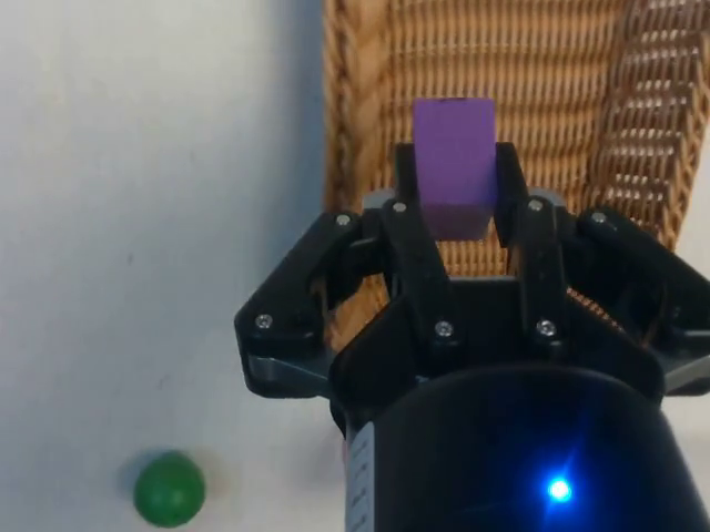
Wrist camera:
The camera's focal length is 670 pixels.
### I want to know how far pixel (99, 100) is from pixel (321, 451). Use centimeters.
About 26.3 centimeters.

### Please determine how far apart pixel (182, 36) and pixel (201, 65) are. Use centimeters.
About 1.6 centimeters.

### please estimate depth for pixel (182, 36)
Use centimeters.
About 33.4 centimeters.

### For my depth test, please say which of pixel (418, 50) and pixel (79, 395) is the farther object.
Pixel (79, 395).

### Checking: how far is pixel (321, 451) from my camera right now? Use centimeters.
About 46.3 centimeters.

### From this vantage point, how far off is pixel (7, 263)? Use centimeters.
About 37.0 centimeters.

